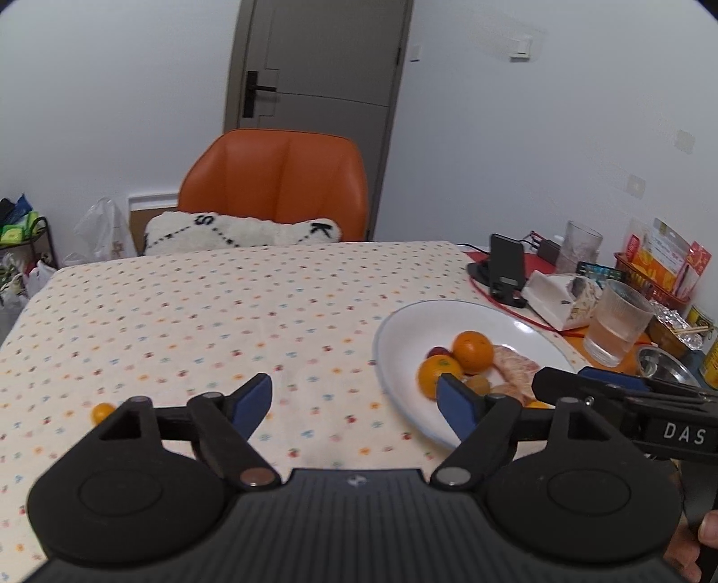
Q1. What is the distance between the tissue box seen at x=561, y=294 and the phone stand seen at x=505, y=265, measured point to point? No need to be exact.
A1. About 11 cm, straight-line.

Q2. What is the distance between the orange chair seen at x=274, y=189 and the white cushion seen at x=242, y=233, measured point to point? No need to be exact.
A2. About 17 cm, straight-line.

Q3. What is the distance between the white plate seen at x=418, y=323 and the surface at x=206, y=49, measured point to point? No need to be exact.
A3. About 161 cm, straight-line.

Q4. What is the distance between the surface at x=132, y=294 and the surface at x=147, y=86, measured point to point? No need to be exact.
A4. About 141 cm, straight-line.

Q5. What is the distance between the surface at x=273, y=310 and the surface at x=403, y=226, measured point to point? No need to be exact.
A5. About 141 cm, straight-line.

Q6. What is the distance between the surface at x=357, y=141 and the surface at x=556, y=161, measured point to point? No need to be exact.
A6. About 111 cm, straight-line.

